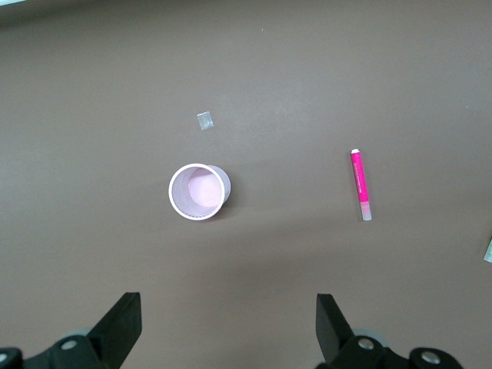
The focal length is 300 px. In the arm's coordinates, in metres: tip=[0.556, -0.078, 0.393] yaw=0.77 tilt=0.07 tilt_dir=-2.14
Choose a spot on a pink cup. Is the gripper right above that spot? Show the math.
Pink cup: at (200, 192)
Spot straight below the gripper: (258, 198)
Offset right in the image ≈ -0.104 m
Offset up in the image ≈ 0.016 m
Image right, in the arm's axes = (cos(yaw), sin(yaw)) = (cos(0.77), sin(0.77)) = (0.718, 0.696)
Image up, in the arm's axes = (-sin(yaw), cos(yaw)) = (-0.696, 0.718)
Move = offset right × image right + offset up × image up = -0.104 × (0.718, 0.696) + 0.016 × (-0.696, 0.718) = (-0.086, -0.061) m
New position = tip + move = (0.556, -0.078) + (-0.086, -0.061) = (0.470, -0.139) m
Length of the move = √((-0.086)² + (-0.061)²) = 0.105 m
Lined up (within 0.02 m)? 0.105 ≥ 0.02, so no
